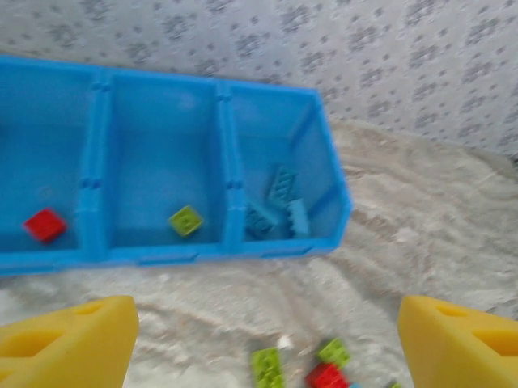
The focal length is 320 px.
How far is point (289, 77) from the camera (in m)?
0.575
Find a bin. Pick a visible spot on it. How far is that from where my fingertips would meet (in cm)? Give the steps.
Where the fingertips would meet: at (267, 313), depth ≈ 9.3 cm
Bin: at (202, 257), depth ≈ 39.2 cm
Ahead = object depth - fingertip depth = 39.2 - 9.3 = 29.9 cm
Right of the fingertips ≈ -7.6 cm
Down from the fingertips ≈ 4.3 cm
Total distance = √(ahead² + right² + down²) = √(29.9² + (-7.6)² + 4.3²) = 31.1 cm
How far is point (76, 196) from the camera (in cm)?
42.4
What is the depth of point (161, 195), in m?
0.459
